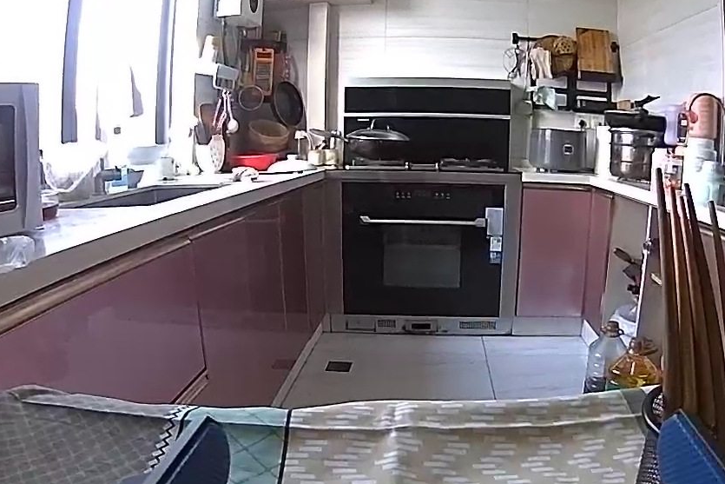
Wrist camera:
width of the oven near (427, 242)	0.81 m
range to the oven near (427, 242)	2.46 m
